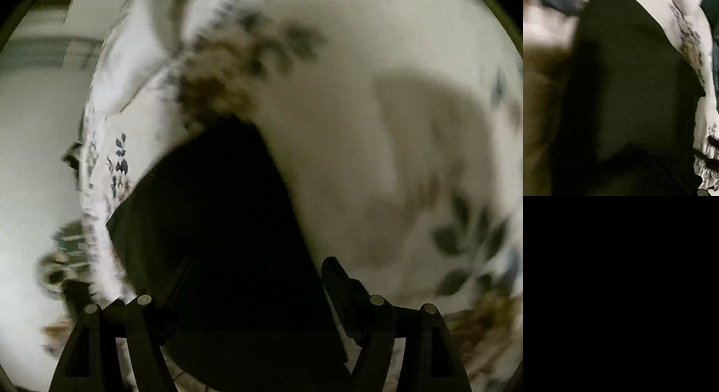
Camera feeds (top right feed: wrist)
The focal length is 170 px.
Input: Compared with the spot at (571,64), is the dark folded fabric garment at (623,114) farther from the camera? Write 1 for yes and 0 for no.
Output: 1
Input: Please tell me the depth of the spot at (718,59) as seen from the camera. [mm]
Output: 541 mm
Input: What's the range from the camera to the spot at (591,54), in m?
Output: 0.138 m
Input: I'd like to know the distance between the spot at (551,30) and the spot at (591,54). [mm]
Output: 40 mm
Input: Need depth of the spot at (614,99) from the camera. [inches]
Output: 5.9 in
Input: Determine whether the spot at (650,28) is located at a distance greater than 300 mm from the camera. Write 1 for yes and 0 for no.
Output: 0
